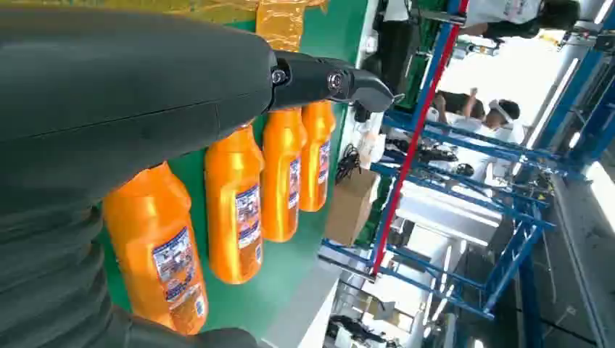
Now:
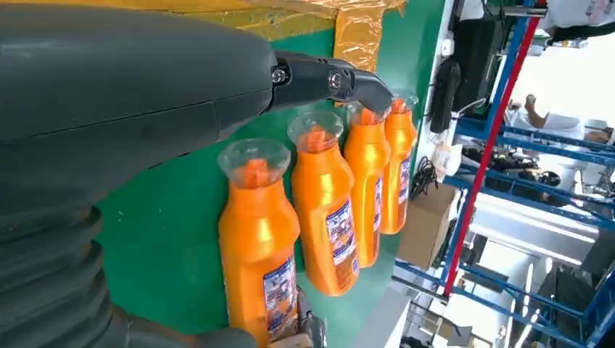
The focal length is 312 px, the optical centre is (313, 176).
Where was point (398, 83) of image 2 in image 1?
hidden
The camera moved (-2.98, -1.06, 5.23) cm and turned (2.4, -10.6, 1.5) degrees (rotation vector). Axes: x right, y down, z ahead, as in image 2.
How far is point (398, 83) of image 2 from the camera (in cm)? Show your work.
In image 1: hidden, so can't triangulate
Depth by eye ≈ 60.2 cm
